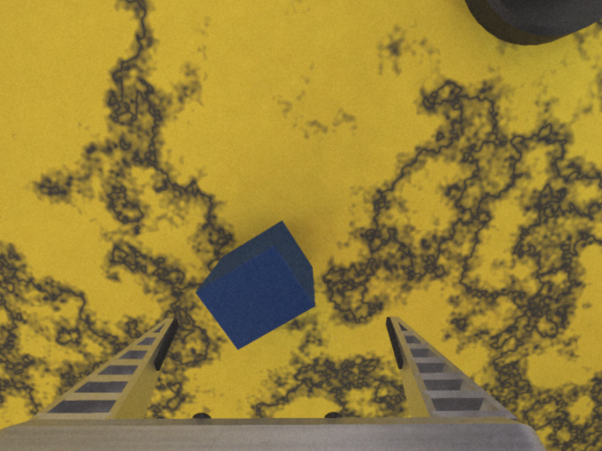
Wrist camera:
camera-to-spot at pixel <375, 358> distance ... 9.4 in.
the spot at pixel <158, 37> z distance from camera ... 7.6 in.
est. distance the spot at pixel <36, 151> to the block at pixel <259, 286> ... 6.7 in.
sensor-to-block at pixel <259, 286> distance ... 6.5 in.
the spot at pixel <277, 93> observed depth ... 7.8 in.
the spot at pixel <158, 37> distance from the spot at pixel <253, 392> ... 9.6 in.
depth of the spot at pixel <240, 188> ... 8.4 in.
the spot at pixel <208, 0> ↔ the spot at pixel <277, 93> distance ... 2.5 in.
